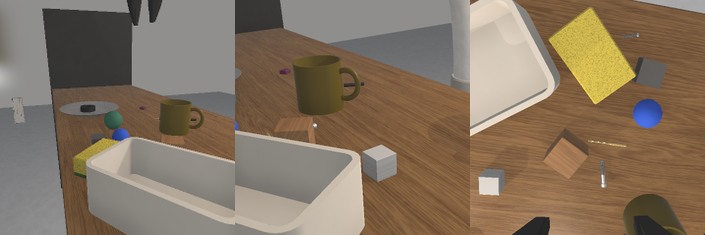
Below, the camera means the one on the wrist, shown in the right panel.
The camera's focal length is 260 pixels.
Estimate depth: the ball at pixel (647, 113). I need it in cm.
The camera is 35.8 cm from the ball at pixel (647, 113).

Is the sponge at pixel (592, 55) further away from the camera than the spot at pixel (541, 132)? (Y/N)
N

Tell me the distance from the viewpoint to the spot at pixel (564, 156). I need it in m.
0.367 m or so.

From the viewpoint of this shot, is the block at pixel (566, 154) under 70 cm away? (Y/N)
Y

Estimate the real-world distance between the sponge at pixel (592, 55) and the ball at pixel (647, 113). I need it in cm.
Roughly 10.9 cm in a straight line.

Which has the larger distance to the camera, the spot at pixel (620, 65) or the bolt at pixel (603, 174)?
That's the bolt at pixel (603, 174).

